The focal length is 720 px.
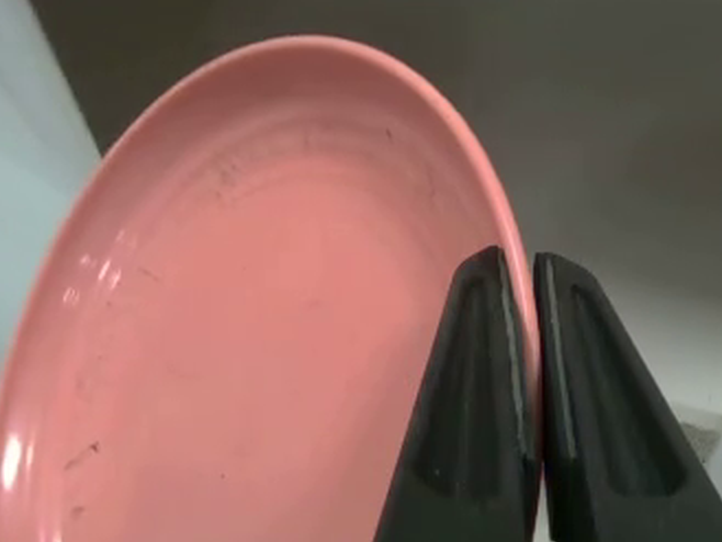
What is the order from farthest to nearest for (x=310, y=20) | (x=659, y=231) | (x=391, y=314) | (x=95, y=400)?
(x=310, y=20) → (x=659, y=231) → (x=95, y=400) → (x=391, y=314)

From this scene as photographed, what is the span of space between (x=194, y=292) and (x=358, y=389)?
0.064 meters

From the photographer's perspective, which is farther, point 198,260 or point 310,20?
point 310,20

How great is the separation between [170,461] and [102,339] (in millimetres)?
45

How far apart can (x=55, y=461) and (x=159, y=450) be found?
0.119ft

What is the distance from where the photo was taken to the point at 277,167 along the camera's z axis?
0.191 m

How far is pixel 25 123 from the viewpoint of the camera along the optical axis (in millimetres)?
412

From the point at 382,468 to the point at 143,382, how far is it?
86mm

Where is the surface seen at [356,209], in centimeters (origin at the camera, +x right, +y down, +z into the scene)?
(0.0, -1.5, 17.4)

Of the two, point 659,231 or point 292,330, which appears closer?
point 292,330

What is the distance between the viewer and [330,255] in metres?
0.178

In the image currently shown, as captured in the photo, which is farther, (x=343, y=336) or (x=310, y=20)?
(x=310, y=20)

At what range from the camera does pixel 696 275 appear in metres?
0.422

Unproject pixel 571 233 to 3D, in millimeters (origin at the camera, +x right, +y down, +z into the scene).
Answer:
(143, -26, 470)

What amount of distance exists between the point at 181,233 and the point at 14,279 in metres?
0.397

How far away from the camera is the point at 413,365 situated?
0.155 meters

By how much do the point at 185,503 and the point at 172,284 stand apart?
0.197 ft

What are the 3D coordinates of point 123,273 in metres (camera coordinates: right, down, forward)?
(-0.068, 0.001, 0.221)

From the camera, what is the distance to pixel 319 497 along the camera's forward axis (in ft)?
0.545

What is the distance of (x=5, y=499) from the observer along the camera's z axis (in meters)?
0.215

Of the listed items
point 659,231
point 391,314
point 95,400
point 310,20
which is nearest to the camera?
point 391,314

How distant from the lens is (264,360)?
18.7cm

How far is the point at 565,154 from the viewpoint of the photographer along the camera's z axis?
53.0 cm
